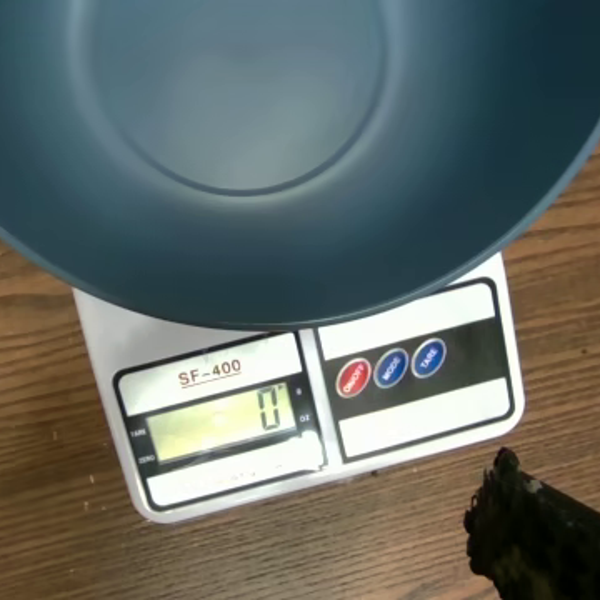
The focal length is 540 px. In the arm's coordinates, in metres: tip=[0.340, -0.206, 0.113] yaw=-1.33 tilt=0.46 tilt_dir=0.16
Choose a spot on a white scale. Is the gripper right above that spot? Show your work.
White scale: pixel (255, 415)
Going straight down, the gripper lands at: (215, 396)
Error right in the image ≈ 0.015 m
Error up in the image ≈ -0.008 m
Image right, in the arm's axes = (cos(yaw), sin(yaw)) = (cos(-1.33), sin(-1.33)) = (0.238, -0.971)
Image up, in the arm's axes = (-sin(yaw), cos(yaw)) = (0.971, 0.238)
Move = error right × image right + error up × image up = 0.015 × (0.238, -0.971) + (-0.008) × (0.971, 0.238) = (-0.004, -0.016) m
Goal = tip + move = (0.340, -0.206) + (-0.004, -0.016) = (0.336, -0.222) m
Distance to move = √((-0.004)² + (-0.016)²) = 0.016 m
Lined up (within 0.02 m)? 0.016 < 0.02, so yes
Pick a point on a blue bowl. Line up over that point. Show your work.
Blue bowl: pixel (255, 160)
Going straight down, the gripper lands at: (215, 396)
Error right in the image ≈ 0.012 m
Error up in the image ≈ 0.081 m
Image right, in the arm's axes = (cos(yaw), sin(yaw)) = (cos(-1.33), sin(-1.33)) = (0.238, -0.971)
Image up, in the arm's axes = (-sin(yaw), cos(yaw)) = (0.971, 0.238)
Move = error right × image right + error up × image up = 0.012 × (0.238, -0.971) + 0.081 × (0.971, 0.238) = (0.082, 0.008) m
Goal = tip + move = (0.340, -0.206) + (0.082, 0.008) = (0.422, -0.198) m
Distance to move = √(0.082² + 0.008²) = 0.082 m
Lined up to begin with (within 0.02 m)? 0.082 ≥ 0.02, so no
